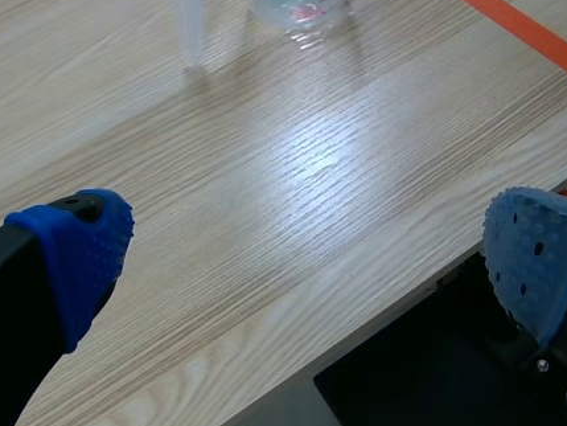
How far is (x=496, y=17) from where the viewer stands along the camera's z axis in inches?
13.94

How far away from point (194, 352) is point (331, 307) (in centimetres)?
7.4

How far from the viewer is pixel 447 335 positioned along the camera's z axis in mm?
483

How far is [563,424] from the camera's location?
0.431m

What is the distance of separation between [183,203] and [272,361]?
0.358ft

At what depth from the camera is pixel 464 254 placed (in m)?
0.280

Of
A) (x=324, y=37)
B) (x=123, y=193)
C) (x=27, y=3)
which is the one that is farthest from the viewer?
(x=27, y=3)

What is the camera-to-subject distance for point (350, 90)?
338 mm

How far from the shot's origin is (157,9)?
0.400 meters

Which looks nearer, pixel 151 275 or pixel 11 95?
pixel 151 275

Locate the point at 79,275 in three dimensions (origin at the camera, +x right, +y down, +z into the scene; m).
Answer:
(-0.038, 0.012, 0.097)

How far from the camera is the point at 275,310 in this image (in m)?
0.274

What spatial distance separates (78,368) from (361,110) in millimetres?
222

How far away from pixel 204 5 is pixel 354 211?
8.36 inches

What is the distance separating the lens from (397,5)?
371mm

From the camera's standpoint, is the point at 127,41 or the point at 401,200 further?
the point at 127,41

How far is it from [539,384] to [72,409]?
373mm

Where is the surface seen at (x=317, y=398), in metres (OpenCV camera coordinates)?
(0.061, 0.331, 0.942)

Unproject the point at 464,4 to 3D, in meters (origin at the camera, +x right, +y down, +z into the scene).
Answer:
(0.128, -0.147, 0.364)

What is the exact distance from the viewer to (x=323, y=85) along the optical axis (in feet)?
1.126

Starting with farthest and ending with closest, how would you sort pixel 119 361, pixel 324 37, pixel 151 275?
1. pixel 324 37
2. pixel 151 275
3. pixel 119 361

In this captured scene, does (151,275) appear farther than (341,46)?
No
